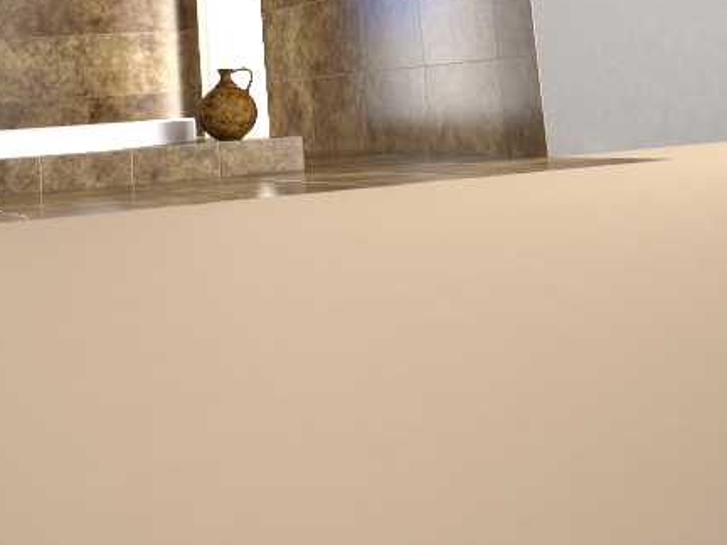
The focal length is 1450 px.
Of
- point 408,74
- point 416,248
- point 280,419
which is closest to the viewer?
point 280,419

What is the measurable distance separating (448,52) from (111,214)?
7.70ft

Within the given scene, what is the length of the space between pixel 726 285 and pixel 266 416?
0.80 metres

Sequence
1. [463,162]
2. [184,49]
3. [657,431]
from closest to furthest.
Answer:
1. [657,431]
2. [463,162]
3. [184,49]

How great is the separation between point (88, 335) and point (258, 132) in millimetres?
6854

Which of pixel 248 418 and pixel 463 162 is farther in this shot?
pixel 463 162

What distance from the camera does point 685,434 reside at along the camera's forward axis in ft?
3.81

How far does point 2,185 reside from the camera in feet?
16.8

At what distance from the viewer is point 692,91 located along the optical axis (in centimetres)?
558

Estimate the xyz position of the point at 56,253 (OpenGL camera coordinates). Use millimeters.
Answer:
(-586, 29, -2879)

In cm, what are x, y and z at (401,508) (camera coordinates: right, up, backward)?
(2, -14, -101)

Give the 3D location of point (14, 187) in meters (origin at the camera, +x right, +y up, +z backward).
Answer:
(-1.21, 0.27, -5.14)

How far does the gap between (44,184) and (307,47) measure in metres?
2.24

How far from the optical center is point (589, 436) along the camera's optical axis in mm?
1172

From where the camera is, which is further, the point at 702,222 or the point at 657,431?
the point at 702,222

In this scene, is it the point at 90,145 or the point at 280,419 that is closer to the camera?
the point at 280,419

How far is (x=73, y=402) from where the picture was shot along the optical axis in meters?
1.41

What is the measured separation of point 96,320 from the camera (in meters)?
1.93

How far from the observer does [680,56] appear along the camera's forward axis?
18.2 feet

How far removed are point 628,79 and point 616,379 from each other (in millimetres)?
4219

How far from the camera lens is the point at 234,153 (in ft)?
18.0

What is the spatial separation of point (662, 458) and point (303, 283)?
112cm

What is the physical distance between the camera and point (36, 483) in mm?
1119
